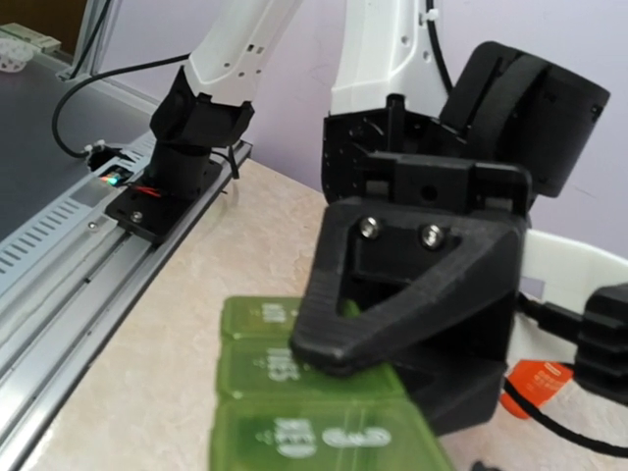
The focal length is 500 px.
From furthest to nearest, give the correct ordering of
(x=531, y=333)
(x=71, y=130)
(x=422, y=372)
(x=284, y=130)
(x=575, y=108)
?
(x=284, y=130)
(x=71, y=130)
(x=575, y=108)
(x=531, y=333)
(x=422, y=372)

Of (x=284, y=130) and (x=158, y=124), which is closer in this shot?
(x=158, y=124)

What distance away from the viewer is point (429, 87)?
0.947 feet

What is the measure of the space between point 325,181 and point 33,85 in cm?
54.7

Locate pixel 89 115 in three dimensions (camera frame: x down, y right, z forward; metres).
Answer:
(-0.163, -0.296, 0.633)

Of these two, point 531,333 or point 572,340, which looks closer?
point 572,340

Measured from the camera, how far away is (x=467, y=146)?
0.746ft

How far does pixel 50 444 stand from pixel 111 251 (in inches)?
8.24

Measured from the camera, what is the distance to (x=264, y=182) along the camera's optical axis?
2.266ft

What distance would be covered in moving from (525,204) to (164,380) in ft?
0.99

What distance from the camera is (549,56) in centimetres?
62.8

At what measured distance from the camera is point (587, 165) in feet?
2.27

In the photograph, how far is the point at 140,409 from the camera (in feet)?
1.12

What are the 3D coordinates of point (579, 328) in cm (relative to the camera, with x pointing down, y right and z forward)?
(3.0, 8.9, 15.1)

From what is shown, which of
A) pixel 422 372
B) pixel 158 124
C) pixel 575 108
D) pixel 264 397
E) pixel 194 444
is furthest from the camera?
pixel 158 124

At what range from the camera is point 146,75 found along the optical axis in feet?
2.38

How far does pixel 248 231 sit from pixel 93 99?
1.052 feet

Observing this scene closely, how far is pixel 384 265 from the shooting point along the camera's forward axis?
0.16 meters

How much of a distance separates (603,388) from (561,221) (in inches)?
26.90

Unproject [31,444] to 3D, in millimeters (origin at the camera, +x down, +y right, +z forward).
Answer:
(135, -179, 284)

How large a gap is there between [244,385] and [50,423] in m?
0.28

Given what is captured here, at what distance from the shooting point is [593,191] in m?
0.71

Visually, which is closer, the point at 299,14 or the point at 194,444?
the point at 194,444
